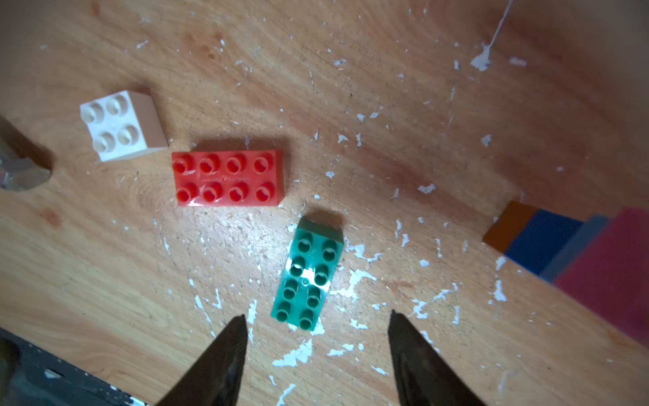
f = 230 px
Distance (the white brick near 121,124, the red brick near 229,179) (cm) = 6.9
est. distance the green brick near 309,278 to the spot at 260,204 (cm) = 5.4
the green brick near 309,278 range from camera (cm) = 14.6
farther one between the spot at 334,311 and the red brick near 229,179 = spot at 334,311
straight-line distance the spot at 292,80 to the spot at 334,311 (cm) = 15.3
